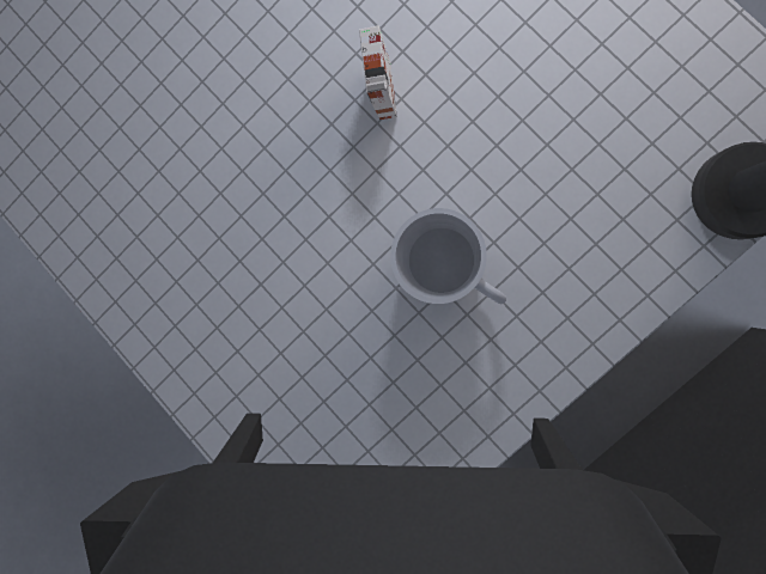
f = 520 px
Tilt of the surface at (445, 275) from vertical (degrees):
90 degrees
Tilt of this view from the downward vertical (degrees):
9 degrees
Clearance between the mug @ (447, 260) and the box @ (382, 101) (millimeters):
117 millimetres
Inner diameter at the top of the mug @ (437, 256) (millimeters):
76 millimetres
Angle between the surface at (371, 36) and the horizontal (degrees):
0 degrees
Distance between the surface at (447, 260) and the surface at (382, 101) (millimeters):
170 millimetres
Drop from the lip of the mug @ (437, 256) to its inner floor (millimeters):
81 millimetres
